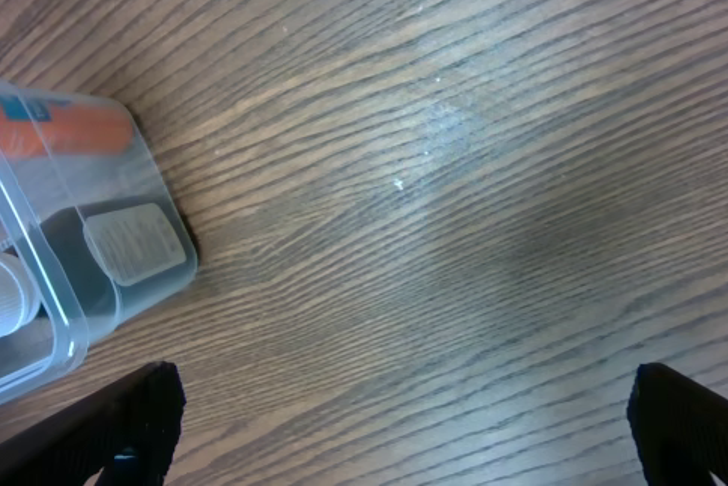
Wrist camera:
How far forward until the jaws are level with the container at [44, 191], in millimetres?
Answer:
106 mm
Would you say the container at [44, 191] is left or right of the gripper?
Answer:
left
